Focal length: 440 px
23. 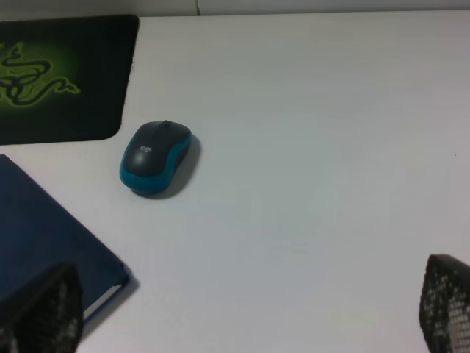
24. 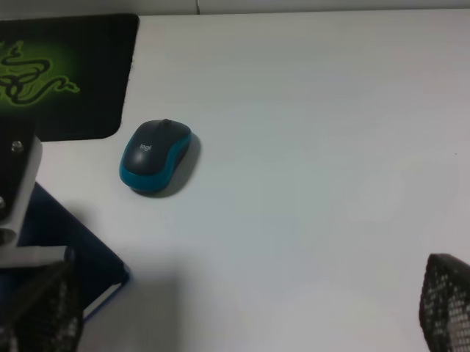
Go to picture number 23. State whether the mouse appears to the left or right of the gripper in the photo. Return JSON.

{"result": "left"}

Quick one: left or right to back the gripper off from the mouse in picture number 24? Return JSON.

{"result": "right"}

